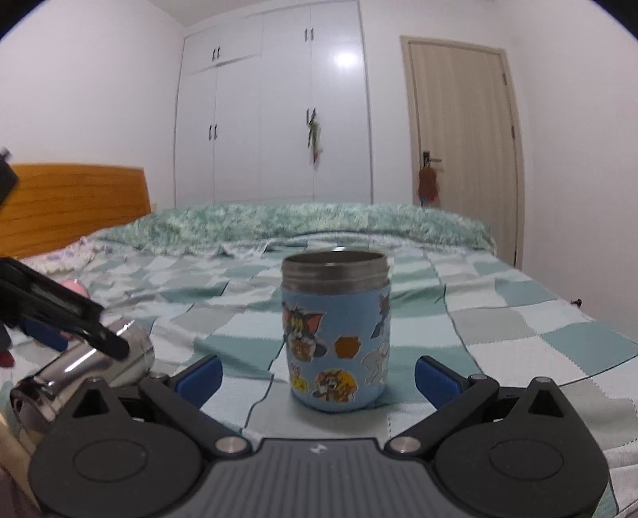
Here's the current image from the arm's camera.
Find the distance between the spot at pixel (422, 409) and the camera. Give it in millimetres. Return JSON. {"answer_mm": 190}
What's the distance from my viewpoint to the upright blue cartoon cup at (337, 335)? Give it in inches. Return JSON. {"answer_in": 7.2}
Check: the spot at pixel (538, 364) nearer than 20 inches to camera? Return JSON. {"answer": true}
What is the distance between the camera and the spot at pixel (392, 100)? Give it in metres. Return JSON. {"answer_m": 1.822}
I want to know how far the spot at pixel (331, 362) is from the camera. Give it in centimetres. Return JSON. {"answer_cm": 18.7}
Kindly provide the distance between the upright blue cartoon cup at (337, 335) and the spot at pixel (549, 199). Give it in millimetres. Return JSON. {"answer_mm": 2106}
